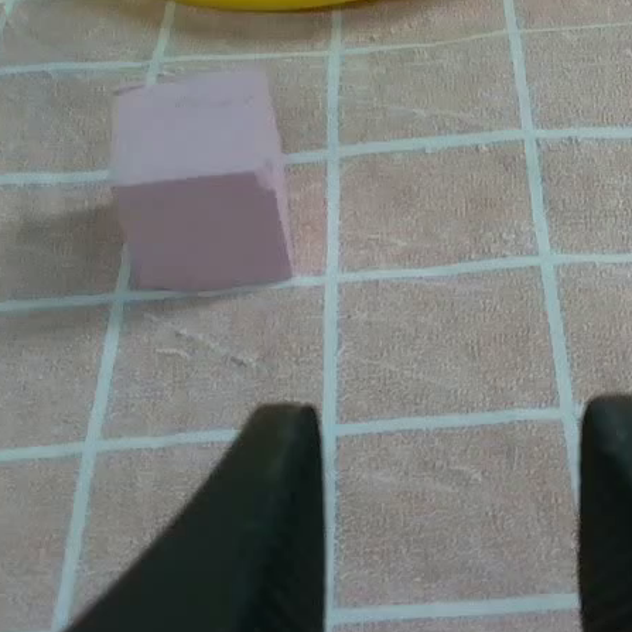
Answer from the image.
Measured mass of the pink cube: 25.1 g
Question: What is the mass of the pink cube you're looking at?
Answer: 25.1 g

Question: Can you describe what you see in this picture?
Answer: A pink cube sits on a beige cloth with a pale grid pattern, with the edge of something yellow at the top and my two dark gripper fingers at the bottom.

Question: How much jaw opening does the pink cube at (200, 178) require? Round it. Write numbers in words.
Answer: Four centimetres.

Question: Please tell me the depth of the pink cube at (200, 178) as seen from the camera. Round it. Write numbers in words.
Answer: Twenty-seven centimetres.

